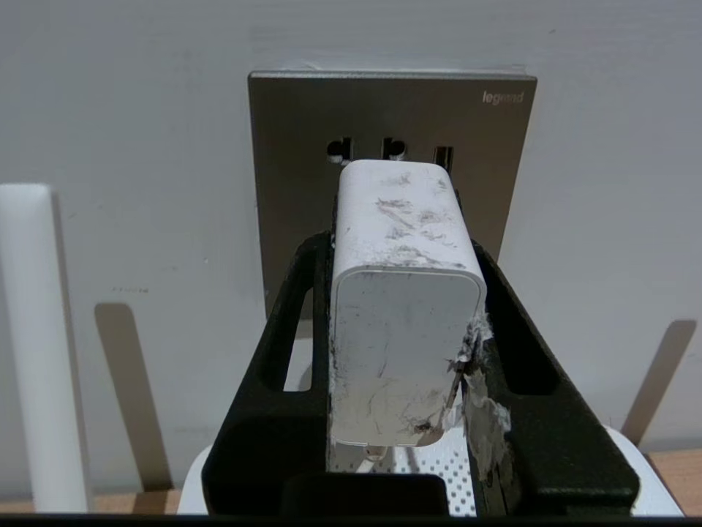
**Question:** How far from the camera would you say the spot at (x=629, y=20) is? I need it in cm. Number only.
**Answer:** 15.2

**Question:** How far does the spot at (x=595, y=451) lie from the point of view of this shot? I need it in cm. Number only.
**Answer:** 7.1

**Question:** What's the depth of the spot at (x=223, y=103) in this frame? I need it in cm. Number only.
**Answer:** 15.4

